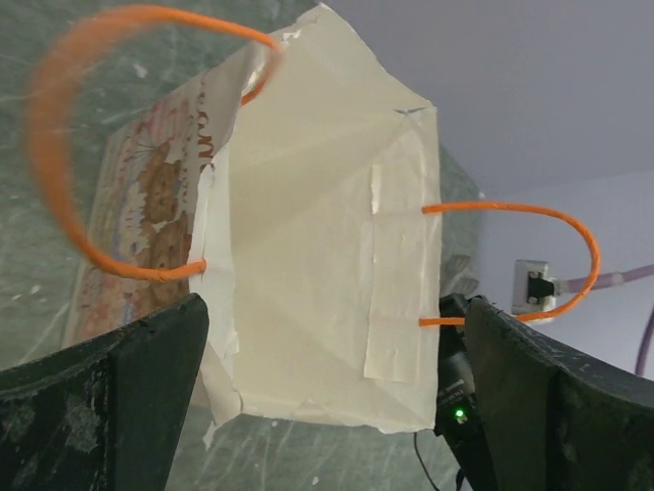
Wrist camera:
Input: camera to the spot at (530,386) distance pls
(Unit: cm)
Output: ~9.0 cm.
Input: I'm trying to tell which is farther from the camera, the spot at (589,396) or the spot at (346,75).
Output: The spot at (346,75).
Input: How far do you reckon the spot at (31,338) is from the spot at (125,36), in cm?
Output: ~27.8 cm.
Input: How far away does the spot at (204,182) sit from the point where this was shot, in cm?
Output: ~19.3 cm.
